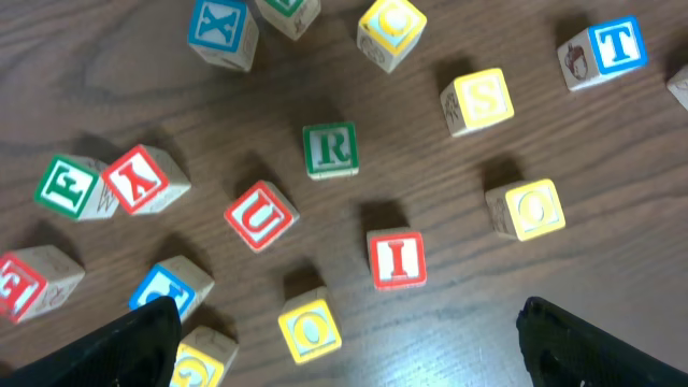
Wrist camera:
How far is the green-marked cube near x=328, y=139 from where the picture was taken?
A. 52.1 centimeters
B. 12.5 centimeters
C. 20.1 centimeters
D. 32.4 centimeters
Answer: C
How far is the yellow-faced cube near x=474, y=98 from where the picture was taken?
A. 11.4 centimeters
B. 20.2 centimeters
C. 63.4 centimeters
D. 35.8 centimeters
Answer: B
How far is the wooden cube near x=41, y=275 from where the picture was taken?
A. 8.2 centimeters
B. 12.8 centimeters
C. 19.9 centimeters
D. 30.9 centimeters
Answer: C
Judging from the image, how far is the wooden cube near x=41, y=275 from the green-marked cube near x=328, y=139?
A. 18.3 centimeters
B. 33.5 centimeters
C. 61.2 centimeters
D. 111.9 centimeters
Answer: A
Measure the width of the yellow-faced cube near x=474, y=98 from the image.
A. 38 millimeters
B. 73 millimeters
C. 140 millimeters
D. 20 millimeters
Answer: A
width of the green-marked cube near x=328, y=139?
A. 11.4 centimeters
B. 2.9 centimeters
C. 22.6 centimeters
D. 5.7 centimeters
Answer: B
